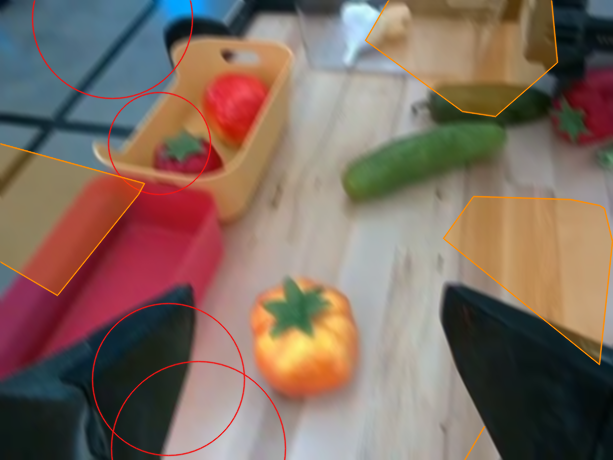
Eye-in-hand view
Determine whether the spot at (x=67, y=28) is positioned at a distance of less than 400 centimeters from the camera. Yes.
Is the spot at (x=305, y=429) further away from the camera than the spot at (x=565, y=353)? Yes.
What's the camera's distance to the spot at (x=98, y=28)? About 241.2 centimeters.
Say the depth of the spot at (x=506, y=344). About 8.3 centimeters.
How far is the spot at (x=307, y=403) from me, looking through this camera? About 29.9 centimeters.
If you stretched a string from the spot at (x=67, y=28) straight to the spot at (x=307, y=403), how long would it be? About 294.4 centimeters.
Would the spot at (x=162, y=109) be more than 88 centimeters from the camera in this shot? No.
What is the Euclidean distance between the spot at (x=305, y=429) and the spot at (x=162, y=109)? About 35.4 centimeters.
